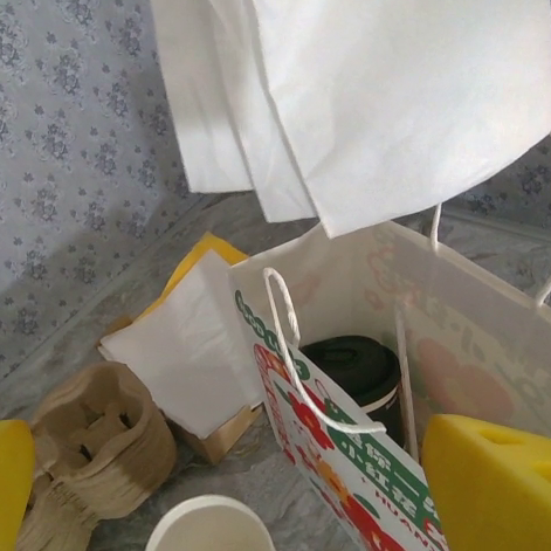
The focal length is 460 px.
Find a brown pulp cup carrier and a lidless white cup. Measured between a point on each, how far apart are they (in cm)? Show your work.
Brown pulp cup carrier: pixel (91, 466), depth ~ 37.7 cm
Lidless white cup: pixel (211, 522), depth ~ 32.1 cm
Difference across the image ~ 10.1 cm
Depth difference = 37.7 - 32.1 = 5.6 cm
Distance = sqrt(difference across the image**2 + depth difference**2) = sqrt(10.1**2 + 5.6**2) = 11.5 cm
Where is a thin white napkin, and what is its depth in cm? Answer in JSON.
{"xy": [185, 349], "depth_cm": 55.6}
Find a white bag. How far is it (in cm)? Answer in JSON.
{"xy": [489, 355], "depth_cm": 30.0}
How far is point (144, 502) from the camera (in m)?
0.482
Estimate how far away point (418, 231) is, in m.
0.661
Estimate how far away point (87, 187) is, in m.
0.675
